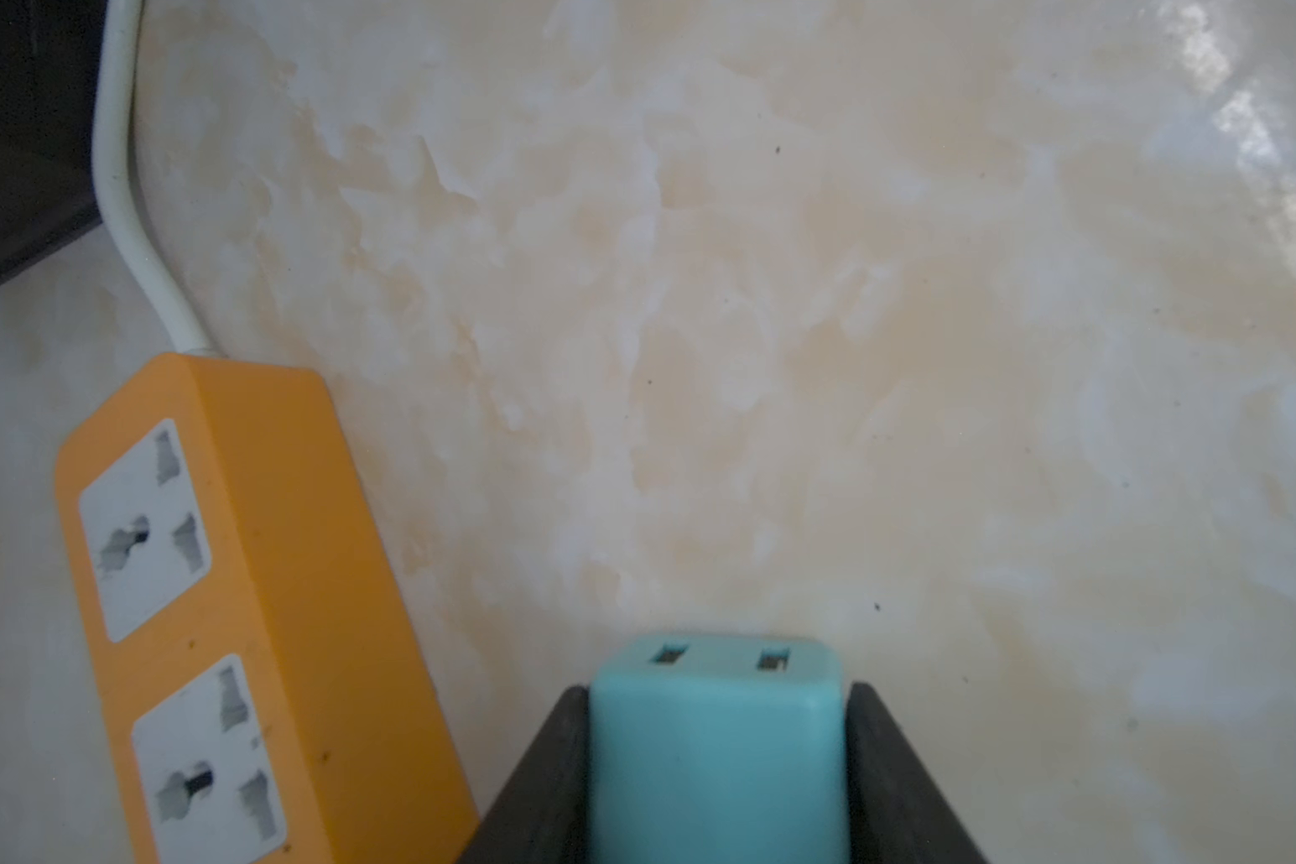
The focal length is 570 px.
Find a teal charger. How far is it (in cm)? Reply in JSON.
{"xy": [715, 714], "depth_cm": 8.0}
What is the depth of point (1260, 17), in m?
0.092
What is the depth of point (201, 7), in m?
0.175
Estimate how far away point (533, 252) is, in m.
0.129
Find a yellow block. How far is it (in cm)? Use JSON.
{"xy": [330, 735], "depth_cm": 10.4}
